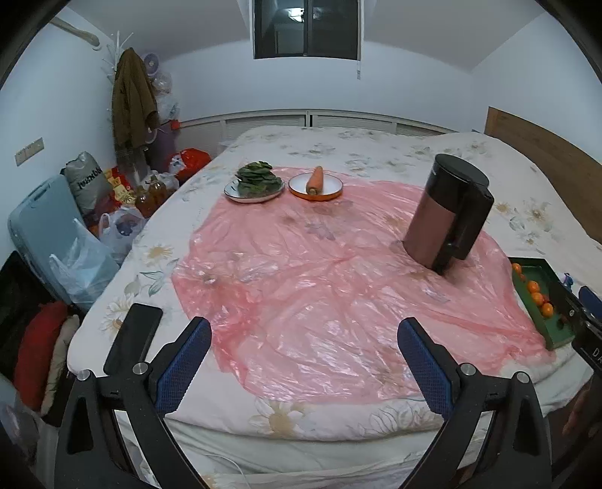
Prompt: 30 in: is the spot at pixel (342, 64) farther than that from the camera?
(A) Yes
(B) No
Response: (A) Yes

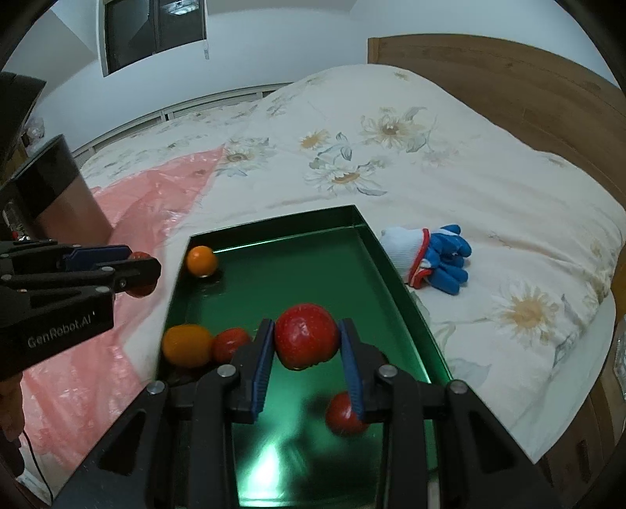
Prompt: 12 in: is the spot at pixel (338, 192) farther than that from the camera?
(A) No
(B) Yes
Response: (B) Yes

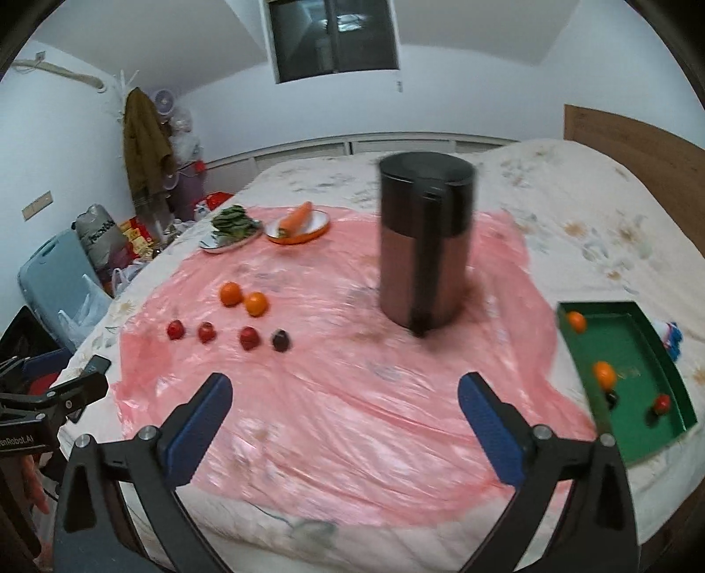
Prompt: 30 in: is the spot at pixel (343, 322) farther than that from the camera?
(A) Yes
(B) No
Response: (B) No

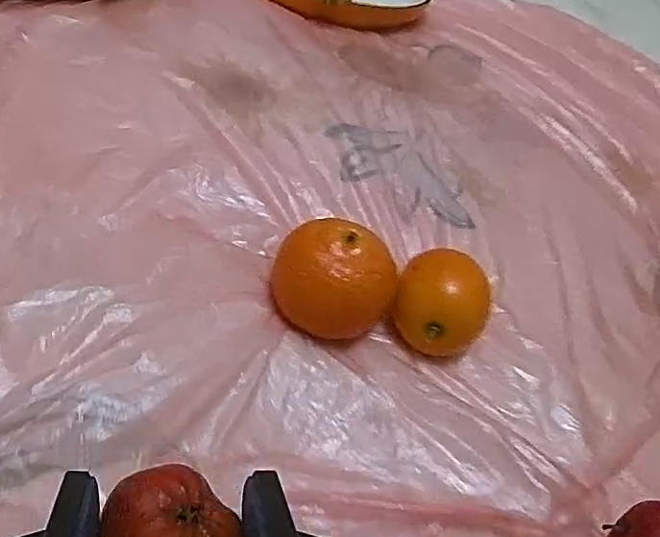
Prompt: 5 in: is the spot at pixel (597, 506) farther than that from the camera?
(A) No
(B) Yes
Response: (B) Yes

